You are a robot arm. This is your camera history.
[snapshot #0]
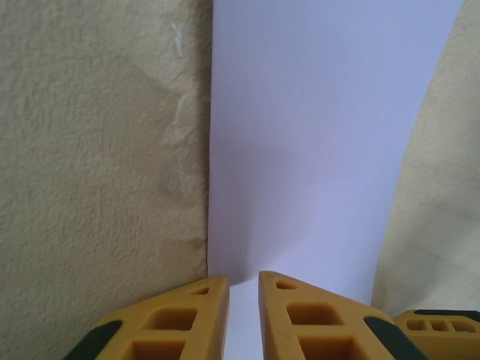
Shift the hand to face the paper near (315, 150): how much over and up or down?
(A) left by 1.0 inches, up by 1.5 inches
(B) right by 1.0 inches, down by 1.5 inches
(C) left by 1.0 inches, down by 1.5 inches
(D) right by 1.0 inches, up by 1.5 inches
(D)
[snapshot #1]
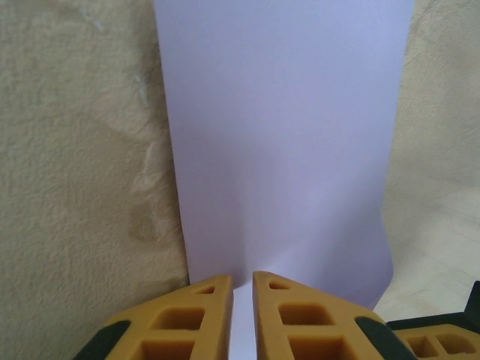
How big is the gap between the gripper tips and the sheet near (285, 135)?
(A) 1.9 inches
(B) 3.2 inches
(A)
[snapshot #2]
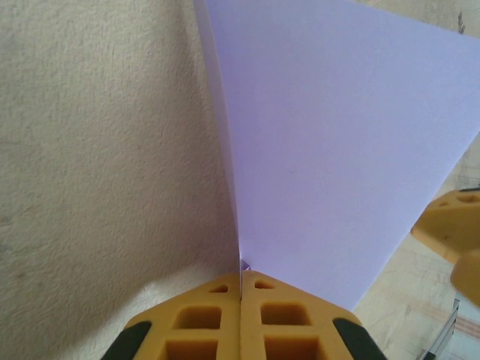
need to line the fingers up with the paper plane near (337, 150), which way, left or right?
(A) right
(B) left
(A)
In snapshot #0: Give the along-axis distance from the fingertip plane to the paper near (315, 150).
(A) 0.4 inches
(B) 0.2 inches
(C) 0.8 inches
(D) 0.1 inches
(C)
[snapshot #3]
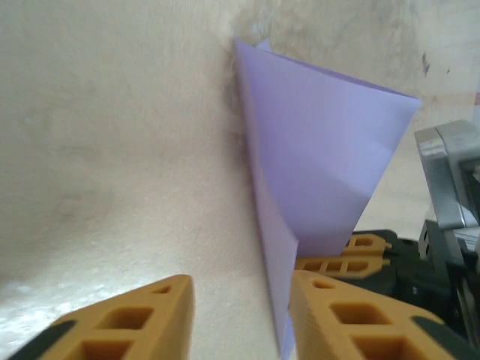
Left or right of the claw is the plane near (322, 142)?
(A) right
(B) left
(A)
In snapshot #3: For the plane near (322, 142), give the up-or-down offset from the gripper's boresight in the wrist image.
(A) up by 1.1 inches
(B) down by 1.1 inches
(A)
